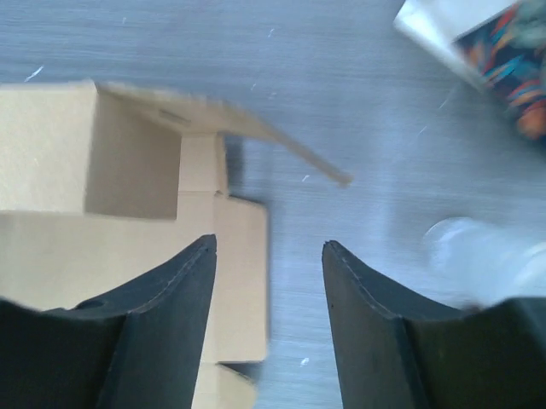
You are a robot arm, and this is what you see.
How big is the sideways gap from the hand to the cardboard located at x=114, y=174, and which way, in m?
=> left: 0.074 metres
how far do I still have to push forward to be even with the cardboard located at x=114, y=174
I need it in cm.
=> 3.1 centimetres
